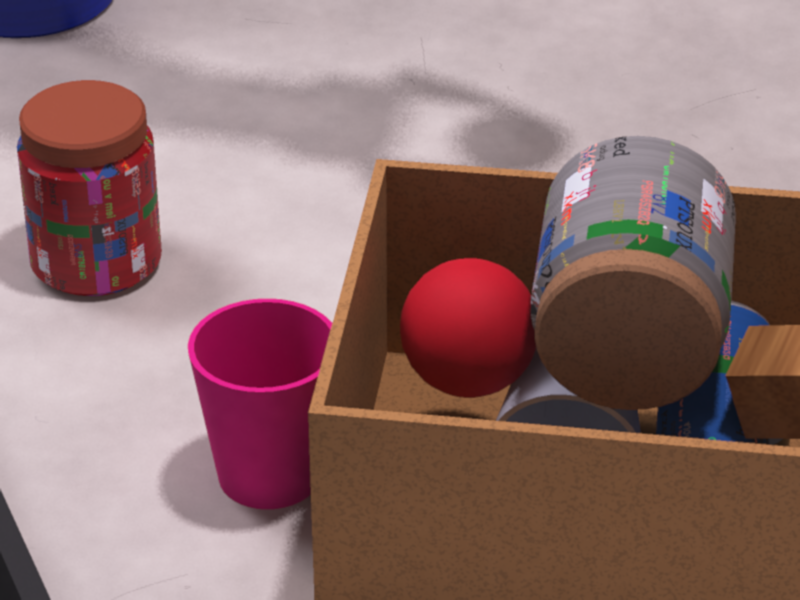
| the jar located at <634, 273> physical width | 0.088 metres. |
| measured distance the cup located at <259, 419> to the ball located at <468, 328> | 0.106 metres. |
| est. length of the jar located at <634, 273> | 0.128 metres. |
